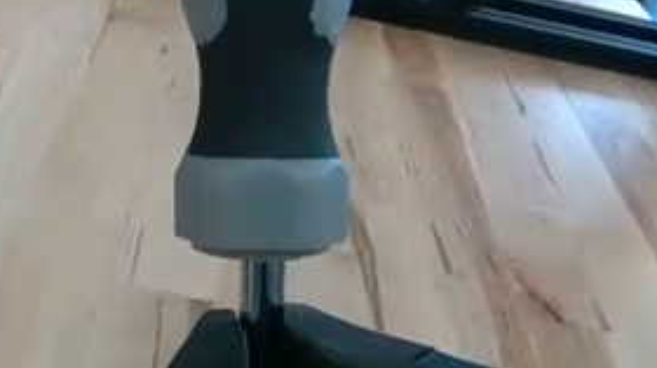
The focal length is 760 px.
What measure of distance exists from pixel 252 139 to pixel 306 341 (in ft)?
0.087

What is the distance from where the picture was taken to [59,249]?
297 mm

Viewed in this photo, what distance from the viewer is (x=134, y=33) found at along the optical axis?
0.465 metres

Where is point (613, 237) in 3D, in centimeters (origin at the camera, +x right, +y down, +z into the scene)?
(14.3, 2.8, 42.0)

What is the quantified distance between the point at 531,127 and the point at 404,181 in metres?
0.127

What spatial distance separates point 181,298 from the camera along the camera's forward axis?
29.5 cm

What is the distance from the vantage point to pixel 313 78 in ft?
0.320

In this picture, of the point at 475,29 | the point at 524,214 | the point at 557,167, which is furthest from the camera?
the point at 475,29

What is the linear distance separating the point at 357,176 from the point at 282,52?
0.308 m

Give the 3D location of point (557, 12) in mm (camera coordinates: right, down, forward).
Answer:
(171, -131, 629)

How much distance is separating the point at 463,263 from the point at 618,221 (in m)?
0.114

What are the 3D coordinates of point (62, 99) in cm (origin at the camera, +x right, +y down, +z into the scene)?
(-14.0, -4.5, 38.5)

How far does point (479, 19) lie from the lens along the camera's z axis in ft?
1.915

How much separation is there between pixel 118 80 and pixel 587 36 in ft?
1.190

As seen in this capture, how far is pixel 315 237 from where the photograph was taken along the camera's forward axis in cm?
9.8

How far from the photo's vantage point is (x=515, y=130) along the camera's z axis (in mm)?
492

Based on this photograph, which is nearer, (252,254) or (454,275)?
(252,254)

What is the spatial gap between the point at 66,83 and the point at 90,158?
69mm

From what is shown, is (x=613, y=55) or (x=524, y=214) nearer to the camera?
(x=524, y=214)

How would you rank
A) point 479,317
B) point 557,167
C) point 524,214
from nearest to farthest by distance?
point 479,317, point 524,214, point 557,167

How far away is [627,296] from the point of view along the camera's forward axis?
38.2cm

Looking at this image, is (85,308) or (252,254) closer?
(252,254)

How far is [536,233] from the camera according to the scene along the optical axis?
1.327ft
